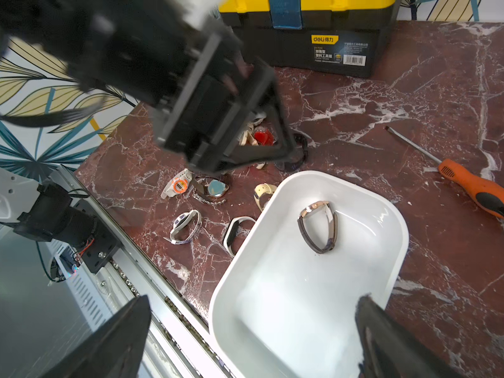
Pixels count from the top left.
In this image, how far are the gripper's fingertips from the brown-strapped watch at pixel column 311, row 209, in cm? 24.6 centimeters from the fingertips.
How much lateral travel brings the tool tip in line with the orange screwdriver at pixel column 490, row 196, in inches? From here, 11.6 inches right.
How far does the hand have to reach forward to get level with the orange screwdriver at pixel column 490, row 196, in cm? 16.7 centimeters more.
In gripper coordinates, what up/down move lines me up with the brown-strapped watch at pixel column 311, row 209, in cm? Go 8.5 centimeters down.
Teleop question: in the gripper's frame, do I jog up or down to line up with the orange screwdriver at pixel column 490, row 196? Shift down.
